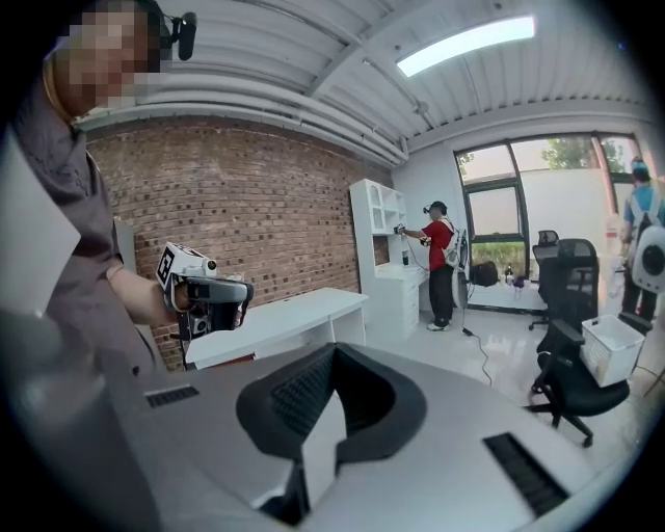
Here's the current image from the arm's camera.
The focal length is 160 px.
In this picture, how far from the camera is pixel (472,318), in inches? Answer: 68.0in
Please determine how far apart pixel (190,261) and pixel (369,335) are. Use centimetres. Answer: 203.4cm
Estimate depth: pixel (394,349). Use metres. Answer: 1.535m
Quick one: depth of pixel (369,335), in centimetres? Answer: 190.3cm
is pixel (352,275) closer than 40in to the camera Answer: nope
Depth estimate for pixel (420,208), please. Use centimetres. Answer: 239.0cm
